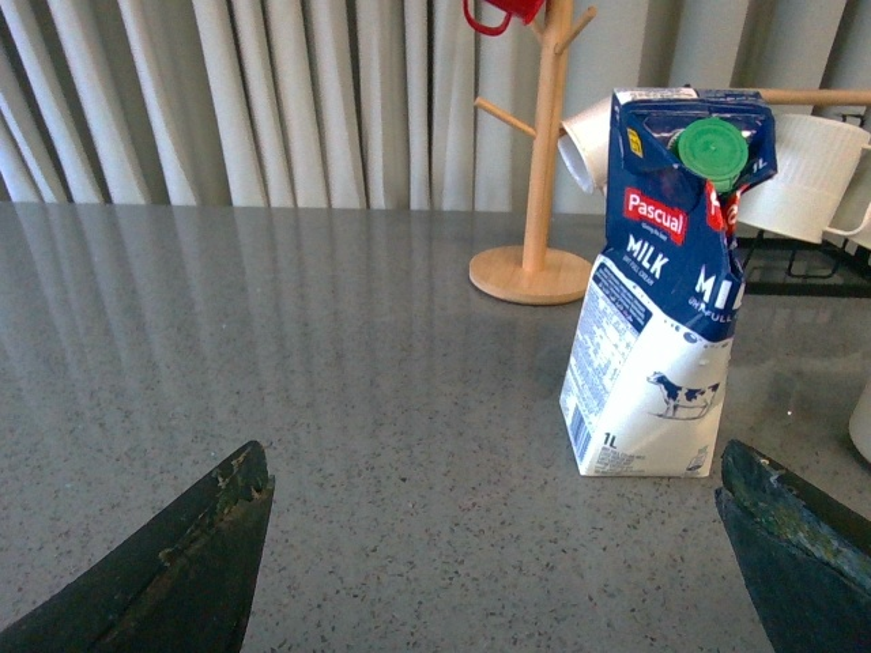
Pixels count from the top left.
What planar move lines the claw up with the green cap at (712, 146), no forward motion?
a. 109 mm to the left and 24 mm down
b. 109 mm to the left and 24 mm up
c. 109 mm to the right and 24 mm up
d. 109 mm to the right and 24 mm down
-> c
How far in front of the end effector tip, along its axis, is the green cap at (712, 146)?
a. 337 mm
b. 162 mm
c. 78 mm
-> b
